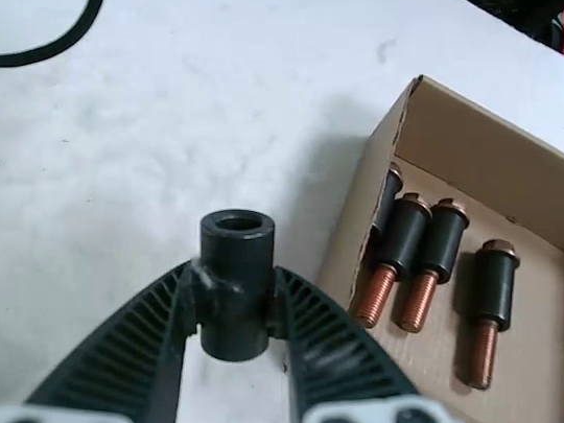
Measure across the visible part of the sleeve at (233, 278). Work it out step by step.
Actual size ≈ 4.4 cm
Endpoints: (232, 209), (235, 361)
Apparent size = sqrt((235 - 232)^2 + (361 - 209)^2) = 152 px
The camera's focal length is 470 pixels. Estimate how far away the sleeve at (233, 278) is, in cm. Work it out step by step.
Distance = focal length * actual size / apparent size = 470 * 4.4 / 152 = 13.6 cm
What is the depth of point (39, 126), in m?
0.207
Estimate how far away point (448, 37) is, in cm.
33.7
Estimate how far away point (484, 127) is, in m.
0.225
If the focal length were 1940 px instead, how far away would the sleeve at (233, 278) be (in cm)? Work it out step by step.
Distance = focal length * actual size / apparent size = 1940 * 4.4 / 152 = 56.2 cm
